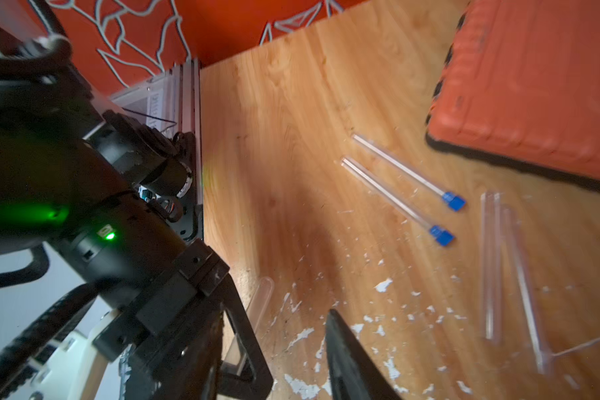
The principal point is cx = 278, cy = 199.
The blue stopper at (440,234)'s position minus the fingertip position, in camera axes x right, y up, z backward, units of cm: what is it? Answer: 18.8, 0.9, -15.9
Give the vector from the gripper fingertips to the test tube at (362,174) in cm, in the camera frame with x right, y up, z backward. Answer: 12.4, 7.8, -22.2
